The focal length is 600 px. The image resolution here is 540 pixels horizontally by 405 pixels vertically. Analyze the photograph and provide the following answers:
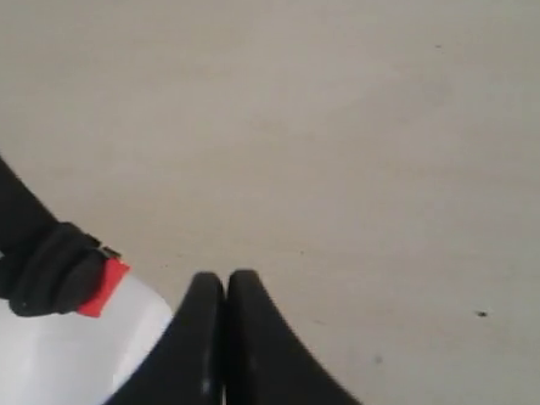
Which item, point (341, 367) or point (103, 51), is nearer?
point (341, 367)

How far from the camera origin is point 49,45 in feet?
1.51

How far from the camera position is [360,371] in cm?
32.2

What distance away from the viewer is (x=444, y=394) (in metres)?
0.31

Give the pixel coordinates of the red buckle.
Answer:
[105,287]

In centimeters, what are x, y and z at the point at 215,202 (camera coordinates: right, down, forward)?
(-3.4, 0.0, 37.7)

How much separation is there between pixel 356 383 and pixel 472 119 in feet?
0.54

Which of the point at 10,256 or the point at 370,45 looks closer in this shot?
the point at 10,256

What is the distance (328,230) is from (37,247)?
0.21 metres

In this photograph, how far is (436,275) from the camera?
332 mm

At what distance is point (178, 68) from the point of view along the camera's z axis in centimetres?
42.4

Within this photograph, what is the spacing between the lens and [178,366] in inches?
3.27

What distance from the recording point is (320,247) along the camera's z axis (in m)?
0.35

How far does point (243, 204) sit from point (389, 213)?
0.09 metres

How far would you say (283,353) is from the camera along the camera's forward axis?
0.287ft

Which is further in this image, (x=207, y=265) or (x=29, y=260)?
(x=207, y=265)

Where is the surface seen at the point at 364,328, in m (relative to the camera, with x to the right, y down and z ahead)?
(0.049, 0.066, 0.329)

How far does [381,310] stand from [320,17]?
0.21m
